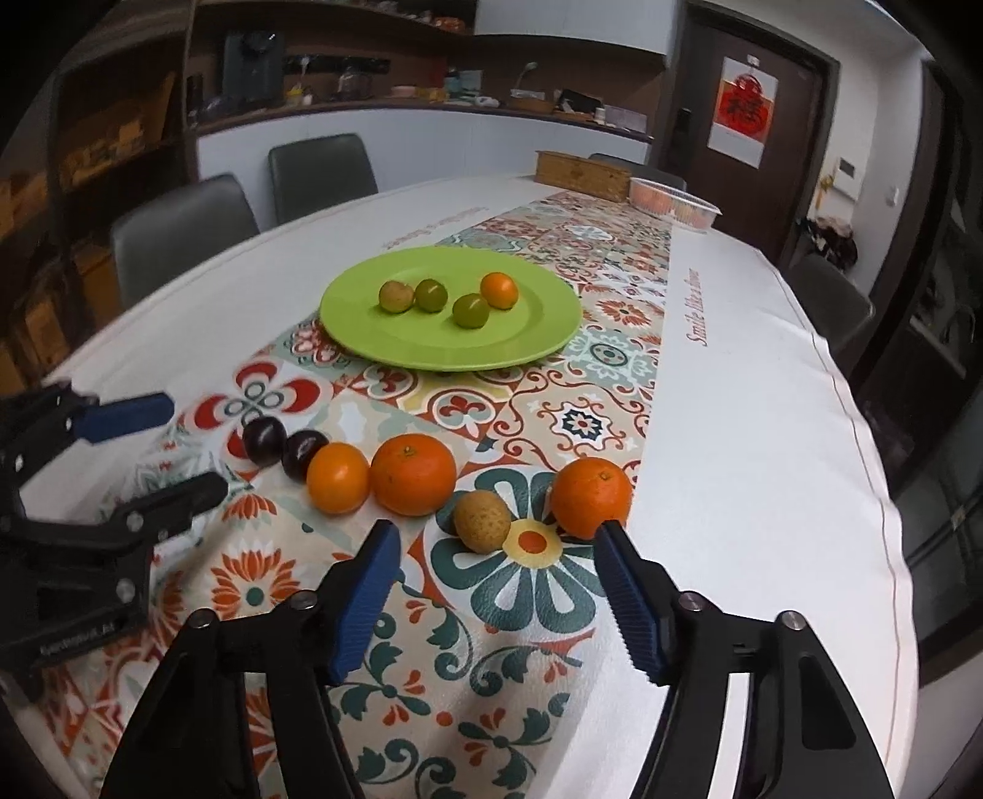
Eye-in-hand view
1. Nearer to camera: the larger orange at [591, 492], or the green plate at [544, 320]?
the larger orange
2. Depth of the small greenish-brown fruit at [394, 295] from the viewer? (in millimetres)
roughly 282 mm
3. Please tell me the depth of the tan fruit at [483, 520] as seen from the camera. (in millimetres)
roughly 157 mm
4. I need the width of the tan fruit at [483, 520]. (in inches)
roughly 1.0 in
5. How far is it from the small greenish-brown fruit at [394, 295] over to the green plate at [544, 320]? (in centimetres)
roughly 12.2 cm
